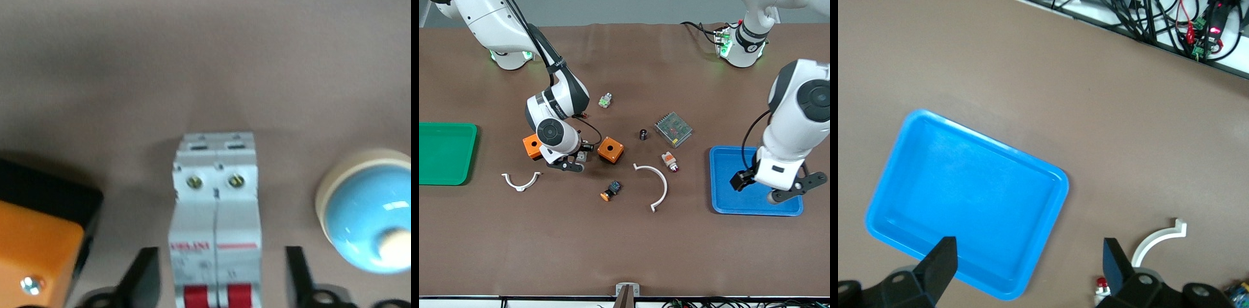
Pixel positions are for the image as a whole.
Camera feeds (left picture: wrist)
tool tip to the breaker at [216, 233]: 25mm
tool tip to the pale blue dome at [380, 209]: 77mm
